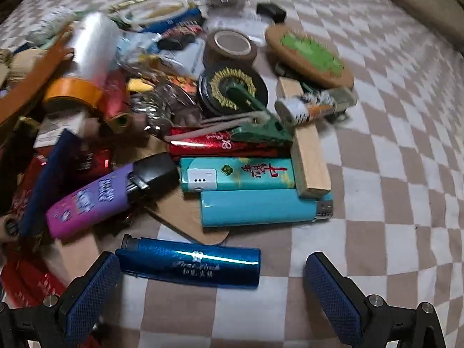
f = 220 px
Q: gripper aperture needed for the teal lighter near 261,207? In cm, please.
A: Roughly 2cm.
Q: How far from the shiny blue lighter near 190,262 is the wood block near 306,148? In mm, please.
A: Roughly 100mm.
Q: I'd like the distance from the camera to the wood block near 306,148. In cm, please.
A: Roughly 13cm.
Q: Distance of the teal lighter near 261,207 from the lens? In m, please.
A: Roughly 0.13m.
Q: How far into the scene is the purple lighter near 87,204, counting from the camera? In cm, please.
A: Roughly 11cm.
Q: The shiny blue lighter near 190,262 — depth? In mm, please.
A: Roughly 117mm.
